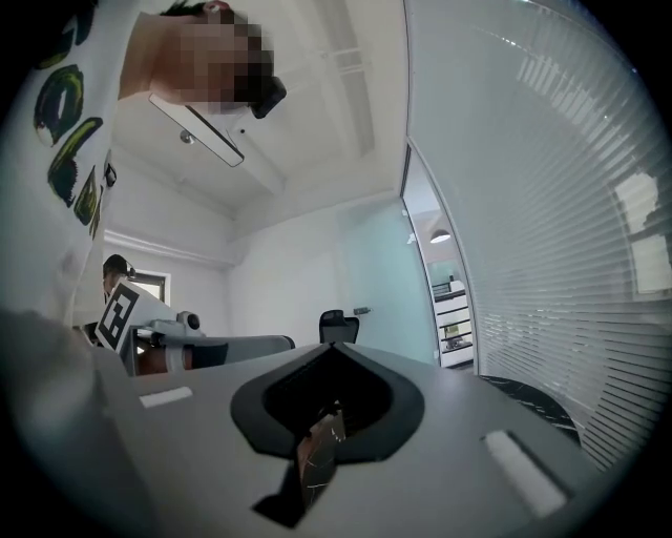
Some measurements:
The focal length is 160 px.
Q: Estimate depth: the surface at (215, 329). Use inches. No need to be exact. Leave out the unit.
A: 87
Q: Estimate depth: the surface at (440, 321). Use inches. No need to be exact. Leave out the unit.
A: 76
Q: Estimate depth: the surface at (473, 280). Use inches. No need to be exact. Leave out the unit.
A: 31
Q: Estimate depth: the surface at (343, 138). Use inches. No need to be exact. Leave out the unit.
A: 80
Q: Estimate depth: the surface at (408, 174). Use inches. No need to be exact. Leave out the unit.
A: 62
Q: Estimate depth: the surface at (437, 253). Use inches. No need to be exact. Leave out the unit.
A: 100
